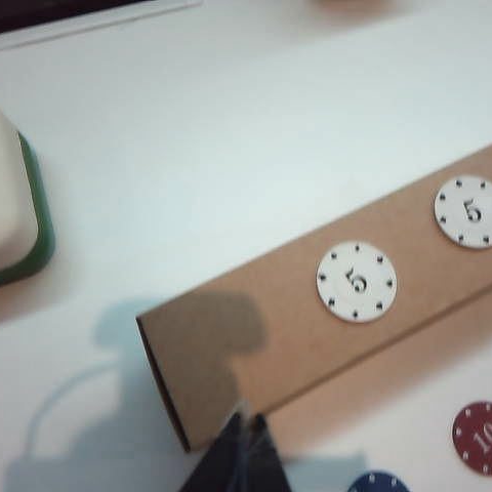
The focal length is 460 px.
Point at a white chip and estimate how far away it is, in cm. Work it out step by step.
Pixel: (356, 276)
Opposite edges: (317, 281), (396, 281)
Apparent span = 396 - 317 = 79 px
Actual span ≈ 3.8 cm
Depth = focal length * actual span / apparent span = 460 * 3.8 / 79 = 22.1 cm
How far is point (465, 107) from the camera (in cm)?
34.1
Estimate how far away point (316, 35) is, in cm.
35.8
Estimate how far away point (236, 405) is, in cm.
20.4
